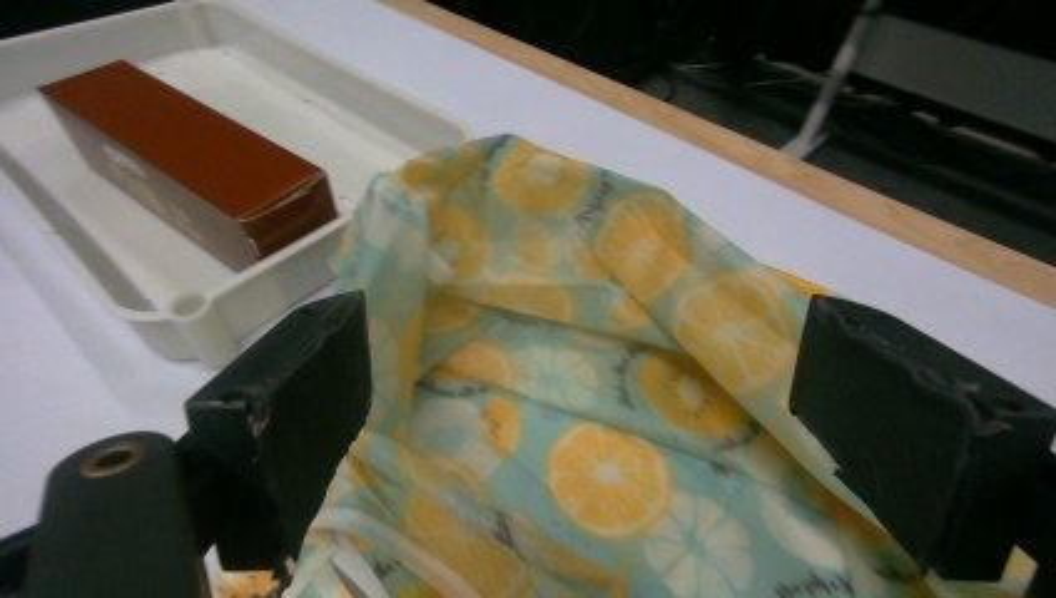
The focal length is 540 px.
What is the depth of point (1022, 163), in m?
1.63
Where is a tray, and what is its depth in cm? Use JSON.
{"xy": [193, 305], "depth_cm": 23.0}
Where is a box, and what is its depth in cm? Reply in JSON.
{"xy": [242, 195], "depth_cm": 24.4}
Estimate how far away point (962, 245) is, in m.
0.38
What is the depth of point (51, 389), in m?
0.24
